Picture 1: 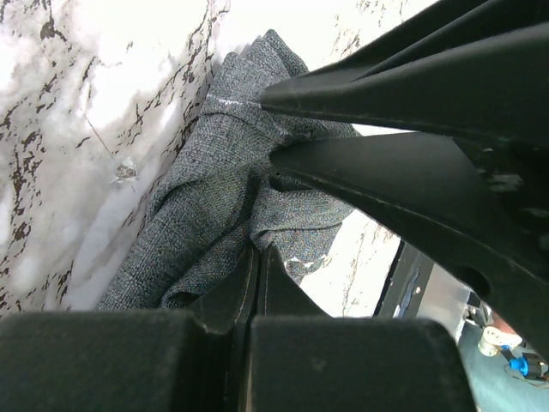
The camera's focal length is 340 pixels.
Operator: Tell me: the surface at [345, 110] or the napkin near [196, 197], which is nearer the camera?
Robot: surface at [345, 110]
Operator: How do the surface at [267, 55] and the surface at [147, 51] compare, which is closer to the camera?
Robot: surface at [147, 51]
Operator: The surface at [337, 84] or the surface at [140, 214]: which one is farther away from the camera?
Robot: surface at [140, 214]
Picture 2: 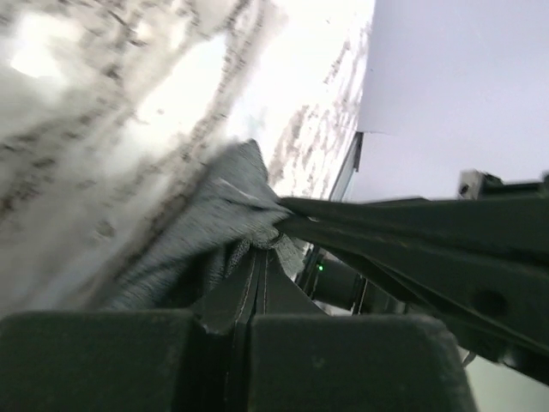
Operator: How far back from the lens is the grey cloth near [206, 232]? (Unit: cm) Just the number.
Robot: 11.6
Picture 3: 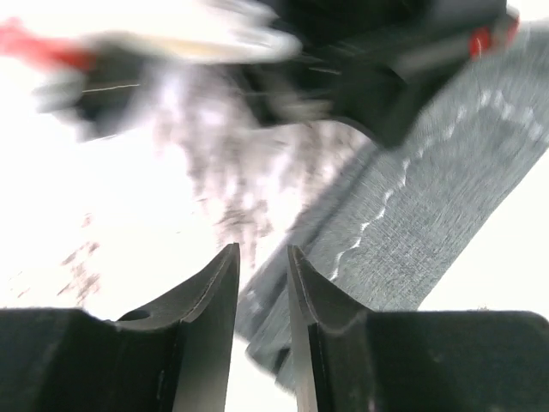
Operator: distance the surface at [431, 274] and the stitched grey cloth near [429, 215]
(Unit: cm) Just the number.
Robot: 3.8
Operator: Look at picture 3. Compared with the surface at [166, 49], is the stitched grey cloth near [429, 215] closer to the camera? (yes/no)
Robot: no
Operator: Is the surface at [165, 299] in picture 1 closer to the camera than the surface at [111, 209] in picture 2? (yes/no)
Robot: no
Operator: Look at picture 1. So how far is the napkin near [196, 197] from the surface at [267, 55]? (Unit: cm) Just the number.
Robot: 6.2
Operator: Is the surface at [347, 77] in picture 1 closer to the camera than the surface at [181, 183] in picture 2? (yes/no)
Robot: yes
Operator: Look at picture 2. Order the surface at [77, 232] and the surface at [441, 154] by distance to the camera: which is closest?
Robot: surface at [77, 232]
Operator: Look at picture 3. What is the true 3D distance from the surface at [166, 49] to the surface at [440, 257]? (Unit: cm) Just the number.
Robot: 20.1
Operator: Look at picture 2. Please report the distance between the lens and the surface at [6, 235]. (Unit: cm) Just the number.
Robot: 7.0
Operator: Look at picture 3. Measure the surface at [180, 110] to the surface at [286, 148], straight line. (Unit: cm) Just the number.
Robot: 6.8
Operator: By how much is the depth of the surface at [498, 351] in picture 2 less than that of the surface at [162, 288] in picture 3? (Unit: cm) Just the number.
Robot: 9.3
